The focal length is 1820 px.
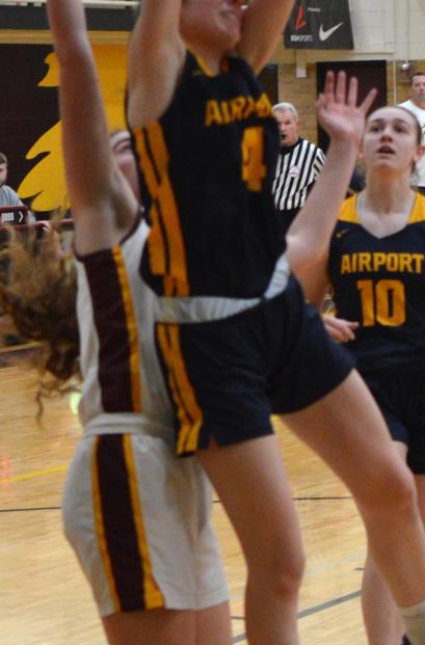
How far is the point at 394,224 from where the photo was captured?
5.03 m

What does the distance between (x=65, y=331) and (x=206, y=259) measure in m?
0.52

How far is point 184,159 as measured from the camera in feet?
10.8

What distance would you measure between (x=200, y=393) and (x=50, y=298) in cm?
51

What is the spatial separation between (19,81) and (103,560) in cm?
1638

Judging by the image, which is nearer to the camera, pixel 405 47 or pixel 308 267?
pixel 308 267

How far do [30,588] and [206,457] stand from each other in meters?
3.71

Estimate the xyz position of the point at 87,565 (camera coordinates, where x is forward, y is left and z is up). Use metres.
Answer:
(3.50, 0.24, -0.46)

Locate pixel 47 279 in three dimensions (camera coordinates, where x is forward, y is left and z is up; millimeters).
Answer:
(3725, 335, 87)

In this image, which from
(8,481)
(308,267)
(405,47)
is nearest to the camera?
(308,267)

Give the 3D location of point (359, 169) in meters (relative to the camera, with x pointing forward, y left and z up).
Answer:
(13.64, -1.10, 1.15)

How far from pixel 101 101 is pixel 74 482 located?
2.46ft

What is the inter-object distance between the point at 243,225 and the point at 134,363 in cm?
35

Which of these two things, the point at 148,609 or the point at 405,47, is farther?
the point at 405,47

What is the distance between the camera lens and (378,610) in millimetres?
4966

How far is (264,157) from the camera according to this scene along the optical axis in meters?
3.42

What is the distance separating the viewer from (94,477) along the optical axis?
11.4 ft

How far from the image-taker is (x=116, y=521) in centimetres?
345

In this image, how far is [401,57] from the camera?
937 inches

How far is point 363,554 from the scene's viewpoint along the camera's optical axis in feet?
24.4

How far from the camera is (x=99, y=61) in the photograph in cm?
2052

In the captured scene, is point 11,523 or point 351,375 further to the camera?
point 11,523

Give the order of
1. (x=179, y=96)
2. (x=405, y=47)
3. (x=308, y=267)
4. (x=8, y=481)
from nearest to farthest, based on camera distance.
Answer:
(x=179, y=96) → (x=308, y=267) → (x=8, y=481) → (x=405, y=47)
